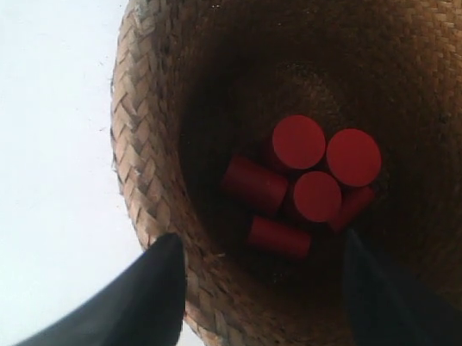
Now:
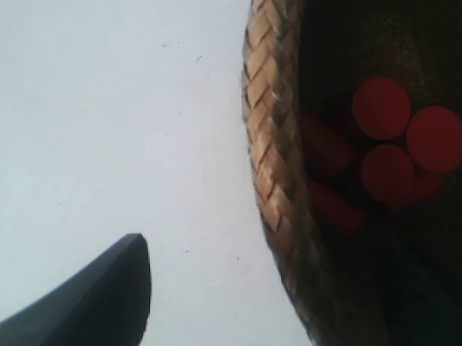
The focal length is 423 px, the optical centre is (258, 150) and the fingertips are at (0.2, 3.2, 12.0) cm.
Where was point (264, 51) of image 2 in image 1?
[123, 141]
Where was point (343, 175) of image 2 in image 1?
[281, 206]
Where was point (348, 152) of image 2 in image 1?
[281, 184]
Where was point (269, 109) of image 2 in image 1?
[135, 183]
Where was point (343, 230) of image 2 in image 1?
[294, 255]
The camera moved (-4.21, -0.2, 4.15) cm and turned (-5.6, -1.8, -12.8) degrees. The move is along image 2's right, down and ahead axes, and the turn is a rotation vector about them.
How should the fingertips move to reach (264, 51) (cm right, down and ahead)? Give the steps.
In image 1: (123, 141)
Lens distortion: small
Without the rotation = (123, 141) rotated by (5.6, 1.8, 12.8) degrees = (146, 72)
Parallax in x = 146 - 264 = -118 px
Pixels from centre = 146 - 258 = -112 px
Depth = (focal length * move right - pixels from centre * move ahead) / parallax = (423 * (-4.21) - (-112) * 4.15) / (-118) = (-1780.83 - (-464.8)) / (-118) = -1316.03 / (-118) = 11.2 cm
Right of the camera = (x - centre x) * depth / focal length = (264 - 258) * 11.2 / 423 = 0.2 cm
Down from the camera = (y - centre y) * depth / focal length = (51 - 150) * 11.2 / 423 = -2.6 cm
Offset = (right, down, depth) - fingertips = (0.2, -2.6, 11.2) - (0.2, 3.2, 12.0) = (0.0, -5.8, -0.8) cm
Between the fingers? no
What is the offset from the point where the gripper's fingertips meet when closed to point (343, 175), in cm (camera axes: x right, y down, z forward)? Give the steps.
In image 1: (281, 206)
Lens distortion: small
Without the rotation = (281, 206) rotated by (5.6, 1.8, 12.8) degrees = (286, 170)
Parallax in x = 286 - 343 = -57 px
Pixels from centre = 286 - 258 = 28 px
Depth = (focal length * move right - pixels from centre * move ahead) / parallax = (423 * (-4.21) - 28 * 4.15) / (-57) = (-1780.83 - 116.2) / (-57) = -1897.03 / (-57) = 33.3 cm
Right of the camera = (x - centre x) * depth / focal length = (343 - 258) * 33.3 / 423 = 6.7 cm
Down from the camera = (y - centre y) * depth / focal length = (175 - 150) * 33.3 / 423 = 2.0 cm
Offset = (right, down, depth) - fingertips = (6.7, 2.0, 33.3) - (0.2, 3.2, 12.0) = (6.5, -1.2, 21.3) cm
Between the fingers? no
